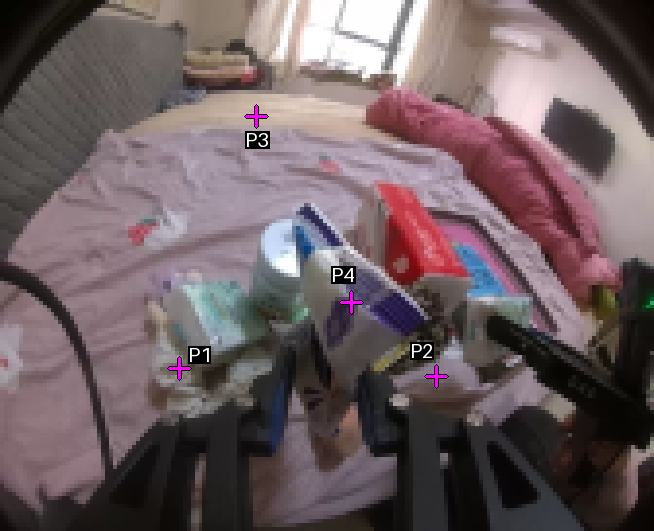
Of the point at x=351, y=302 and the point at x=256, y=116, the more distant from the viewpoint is the point at x=256, y=116.
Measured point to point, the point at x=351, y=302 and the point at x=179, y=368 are 5.2 inches apart.
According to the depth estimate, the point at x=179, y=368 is 5.6 inches from the camera.
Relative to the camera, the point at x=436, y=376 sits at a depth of 8.8 inches.
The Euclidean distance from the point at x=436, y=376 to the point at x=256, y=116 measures 38.2 inches.
